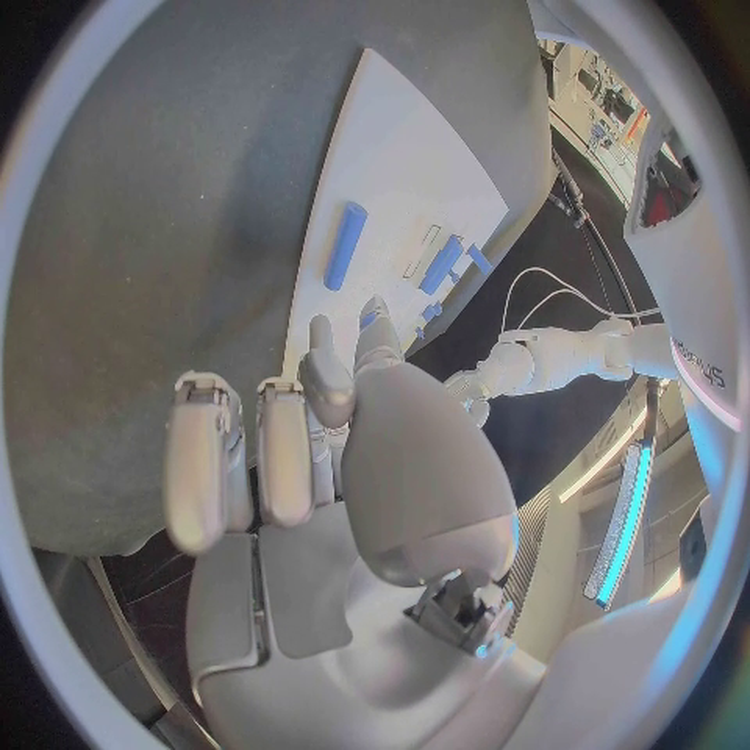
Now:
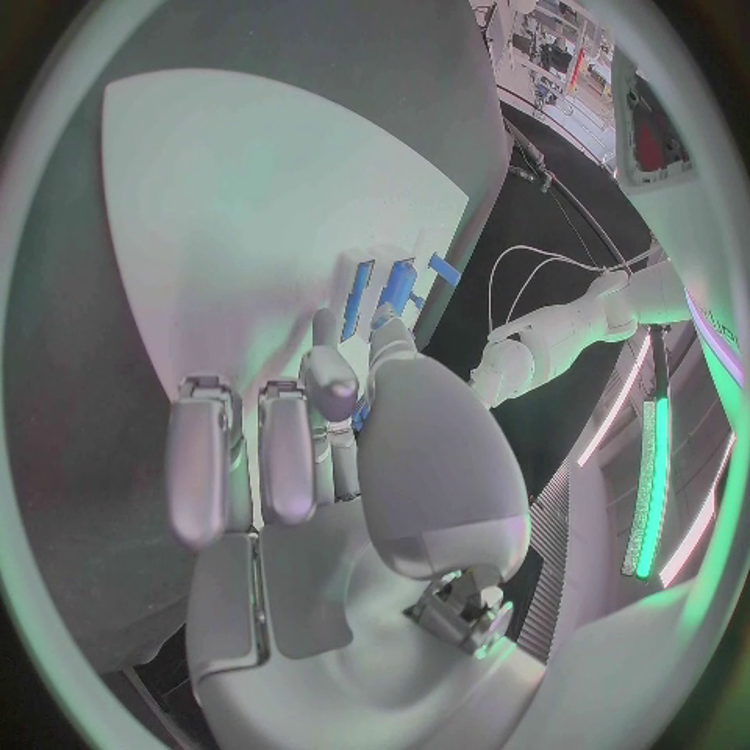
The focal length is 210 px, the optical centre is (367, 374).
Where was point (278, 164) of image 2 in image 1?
[416, 145]
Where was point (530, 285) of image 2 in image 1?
[546, 306]
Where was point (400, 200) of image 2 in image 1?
[463, 194]
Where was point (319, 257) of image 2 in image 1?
[412, 209]
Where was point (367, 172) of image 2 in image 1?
[452, 169]
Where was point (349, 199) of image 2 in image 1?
[438, 181]
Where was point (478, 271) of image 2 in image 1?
[502, 278]
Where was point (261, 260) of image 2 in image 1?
[388, 194]
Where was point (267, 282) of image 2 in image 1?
[385, 209]
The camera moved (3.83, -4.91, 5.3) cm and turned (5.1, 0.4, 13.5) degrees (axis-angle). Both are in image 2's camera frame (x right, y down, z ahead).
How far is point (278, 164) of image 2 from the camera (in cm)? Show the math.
Same point in image 1: (416, 145)
Lens distortion: too large to triangulate
Estimated depth ≈ 6.2 cm
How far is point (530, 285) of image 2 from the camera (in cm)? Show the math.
Same point in image 1: (546, 306)
Lens distortion: too large to triangulate
Estimated depth ≈ 54.0 cm
